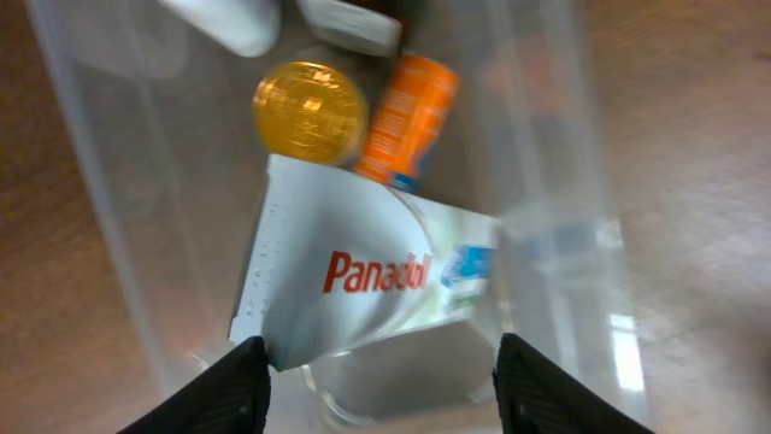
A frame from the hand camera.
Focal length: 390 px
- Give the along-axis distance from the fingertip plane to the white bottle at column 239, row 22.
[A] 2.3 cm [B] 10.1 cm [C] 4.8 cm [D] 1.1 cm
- [B]
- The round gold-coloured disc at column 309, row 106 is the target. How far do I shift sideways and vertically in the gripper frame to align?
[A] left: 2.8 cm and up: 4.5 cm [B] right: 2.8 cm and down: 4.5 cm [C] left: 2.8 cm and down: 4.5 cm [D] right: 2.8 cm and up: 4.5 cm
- [A]
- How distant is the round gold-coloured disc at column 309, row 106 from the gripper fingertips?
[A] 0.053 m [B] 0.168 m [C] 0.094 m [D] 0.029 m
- [C]
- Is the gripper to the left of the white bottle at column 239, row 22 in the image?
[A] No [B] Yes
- [A]
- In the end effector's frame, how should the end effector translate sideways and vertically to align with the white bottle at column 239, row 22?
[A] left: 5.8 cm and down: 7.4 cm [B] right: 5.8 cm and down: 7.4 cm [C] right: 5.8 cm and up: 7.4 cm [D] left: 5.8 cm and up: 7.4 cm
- [D]
